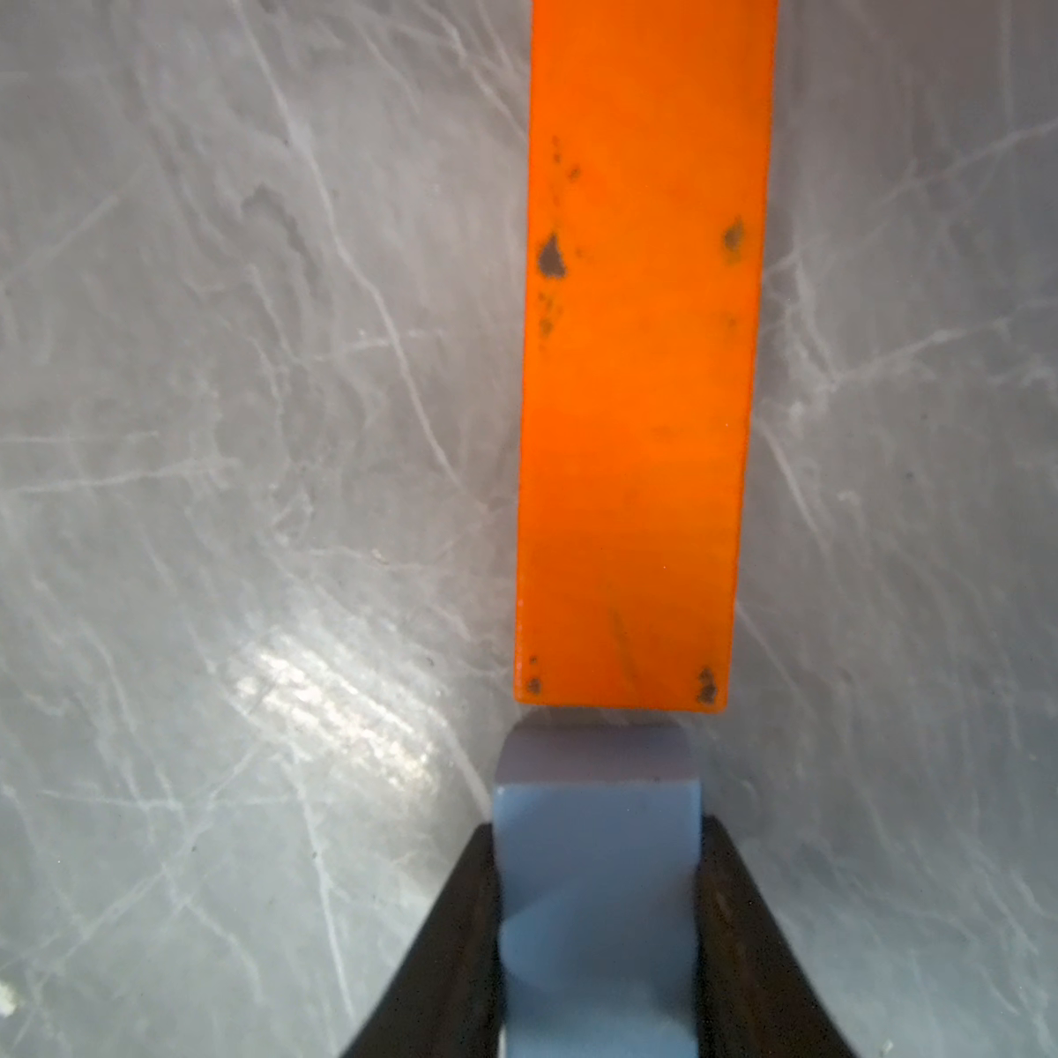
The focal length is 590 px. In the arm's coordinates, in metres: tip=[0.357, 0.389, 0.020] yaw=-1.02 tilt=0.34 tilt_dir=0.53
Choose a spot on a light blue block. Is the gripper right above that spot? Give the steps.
Light blue block: pixel (599, 791)
Where the gripper would land: (606, 854)
Error right in the image ~ 0.000 m
Error up in the image ~ 0.019 m
Image right, in the arm's axes = (cos(yaw), sin(yaw)) = (cos(-1.02), sin(-1.02)) = (0.523, -0.852)
Image up, in the arm's axes = (-sin(yaw), cos(yaw)) = (0.852, 0.523)
Move = error right * image right + error up * image up = 0.000 * (0.523, -0.852) + 0.019 * (0.852, 0.523) = (0.016, 0.010) m
New position = tip + move = (0.357, 0.389) + (0.016, 0.010) = (0.373, 0.399) m
Length of the move = sqrt(0.016**2 + 0.010**2) = 0.019 m
Lined up (within 0.02 m)? 0.019 < 0.02, so yes
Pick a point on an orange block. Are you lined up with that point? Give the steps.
Orange block: pixel (652, 75)
Where the gripper would land: (606, 854)
Error right in the image ~ 0.006 m
Error up in the image ~ 0.101 m
Image right, in the arm's axes = (cos(yaw), sin(yaw)) = (cos(-1.02), sin(-1.02)) = (0.523, -0.852)
Image up, in the arm's axes = (-sin(yaw), cos(yaw)) = (0.852, 0.523)
Move = error right * image right + error up * image up = 0.006 * (0.523, -0.852) + 0.101 * (0.852, 0.523) = (0.089, 0.048) m
New position = tip + move = (0.357, 0.389) + (0.089, 0.048) = (0.446, 0.437) m
Length of the move = sqrt(0.089**2 + 0.048**2) = 0.101 m
Lined up (within 0.02 m)? 0.101 >= 0.02, so no
